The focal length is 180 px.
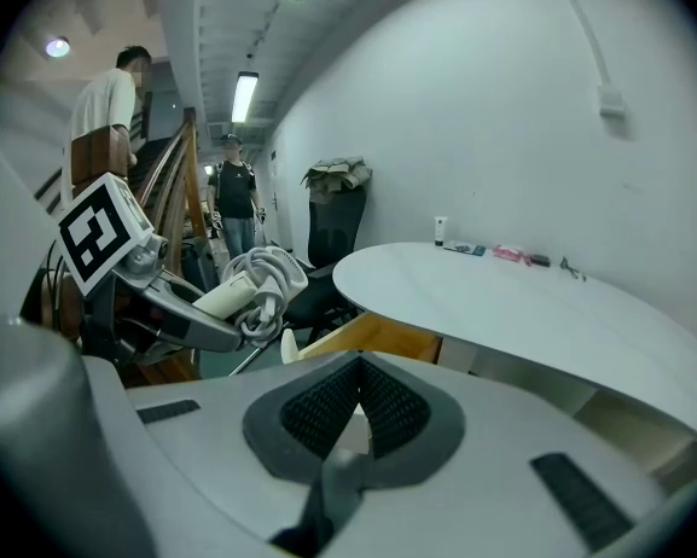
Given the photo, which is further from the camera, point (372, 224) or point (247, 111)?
point (247, 111)

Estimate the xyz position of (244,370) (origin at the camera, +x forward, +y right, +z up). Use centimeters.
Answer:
(104.2, -66.0, -58.5)

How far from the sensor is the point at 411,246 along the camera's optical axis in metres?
0.69

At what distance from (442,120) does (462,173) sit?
0.850 ft

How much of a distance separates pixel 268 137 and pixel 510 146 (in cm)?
368.8

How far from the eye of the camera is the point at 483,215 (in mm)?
582

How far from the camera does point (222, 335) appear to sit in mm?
149

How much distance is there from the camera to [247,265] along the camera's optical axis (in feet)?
0.59

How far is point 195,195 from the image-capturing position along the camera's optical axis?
1809 mm

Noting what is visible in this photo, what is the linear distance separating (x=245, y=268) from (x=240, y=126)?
3.72m

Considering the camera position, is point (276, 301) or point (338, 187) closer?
point (276, 301)

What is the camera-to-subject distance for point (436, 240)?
2.186 ft

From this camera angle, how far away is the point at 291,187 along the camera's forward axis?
2.19 metres

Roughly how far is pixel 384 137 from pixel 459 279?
898 millimetres

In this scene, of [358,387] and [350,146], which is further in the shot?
[350,146]

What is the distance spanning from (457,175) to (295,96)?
2.20 metres

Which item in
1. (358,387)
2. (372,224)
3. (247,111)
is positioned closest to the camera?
(358,387)

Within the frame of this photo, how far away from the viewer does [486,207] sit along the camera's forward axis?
563mm

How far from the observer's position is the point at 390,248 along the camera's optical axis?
2.255ft

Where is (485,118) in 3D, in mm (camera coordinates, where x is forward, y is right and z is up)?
(427, 504, 590)

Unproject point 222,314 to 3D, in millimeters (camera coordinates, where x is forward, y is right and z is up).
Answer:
(163, -124, -37)

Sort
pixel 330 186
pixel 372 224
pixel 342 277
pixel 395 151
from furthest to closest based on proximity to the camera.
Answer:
1. pixel 372 224
2. pixel 330 186
3. pixel 395 151
4. pixel 342 277

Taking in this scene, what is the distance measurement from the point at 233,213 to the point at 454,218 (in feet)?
6.58
